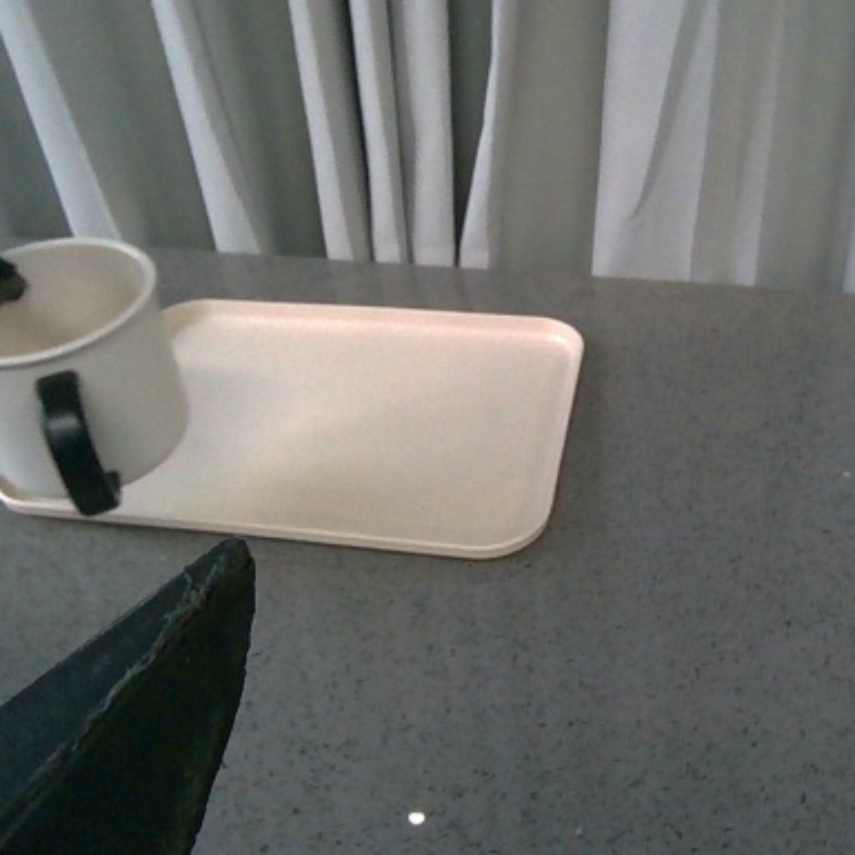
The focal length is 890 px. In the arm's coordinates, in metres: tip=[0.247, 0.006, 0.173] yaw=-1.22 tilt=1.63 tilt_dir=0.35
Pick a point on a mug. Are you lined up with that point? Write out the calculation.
Mug: pixel (67, 380)
Going straight down, the gripper lands: below the picture
Error right in the picture: about -0.207 m
Error up in the picture: about 0.234 m
Picture right, in the arm's axes = (cos(yaw), sin(yaw)) = (cos(-1.22), sin(-1.22)) = (0.344, -0.939)
Picture up, in the arm's axes = (-sin(yaw), cos(yaw)) = (0.939, 0.344)
Move = error right * picture right + error up * picture up = -0.207 * (0.344, -0.939) + 0.234 * (0.939, 0.344) = (0.149, 0.275) m
Goal = tip + move = (0.247, 0.006) + (0.149, 0.275) = (0.396, 0.281) m
Length of the move = sqrt(0.149^2 + 0.275^2) = 0.313 m
Lined up (within 0.02 m)? 0.313 >= 0.02, so no
